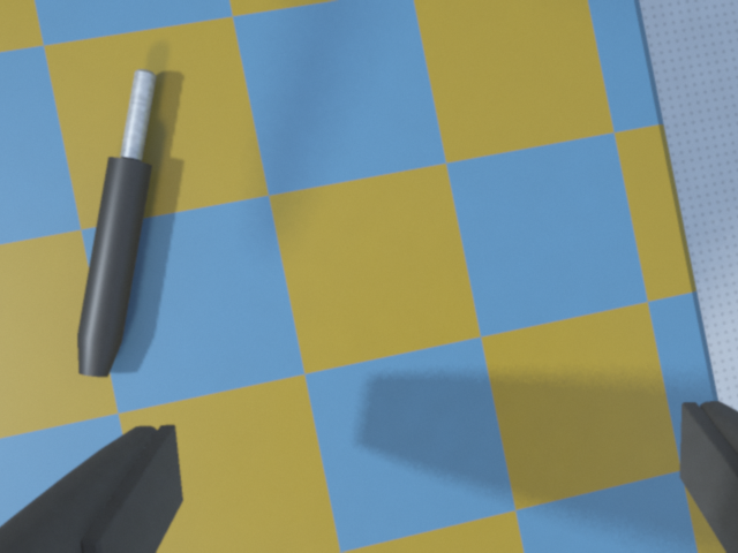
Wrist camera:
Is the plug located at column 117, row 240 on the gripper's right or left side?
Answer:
left
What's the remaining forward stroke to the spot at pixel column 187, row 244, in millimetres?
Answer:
approximately 44 millimetres
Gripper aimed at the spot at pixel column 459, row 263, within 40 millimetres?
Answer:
yes
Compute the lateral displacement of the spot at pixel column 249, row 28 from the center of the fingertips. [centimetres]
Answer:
left by 3.6 centimetres
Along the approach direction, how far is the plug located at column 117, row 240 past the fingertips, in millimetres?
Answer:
approximately 36 millimetres
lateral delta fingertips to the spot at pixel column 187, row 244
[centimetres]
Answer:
left by 4.8 centimetres
